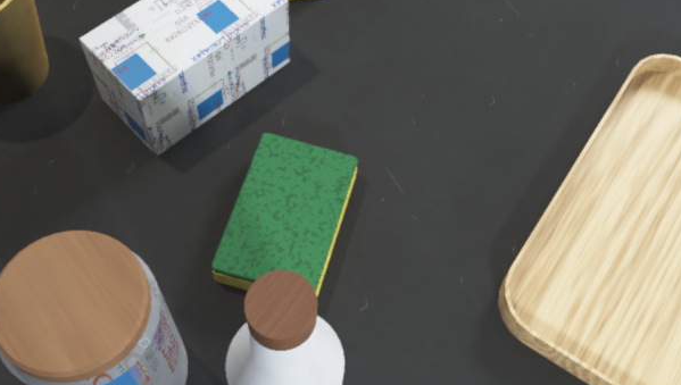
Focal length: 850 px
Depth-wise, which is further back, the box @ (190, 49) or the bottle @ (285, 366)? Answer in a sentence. It's the box.
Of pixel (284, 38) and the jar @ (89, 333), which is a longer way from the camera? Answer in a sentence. Pixel (284, 38) is further.
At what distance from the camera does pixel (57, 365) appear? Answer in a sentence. That's 422 mm.
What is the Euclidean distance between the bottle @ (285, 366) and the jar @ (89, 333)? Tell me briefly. Close to 111 mm.
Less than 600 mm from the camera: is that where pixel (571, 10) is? no
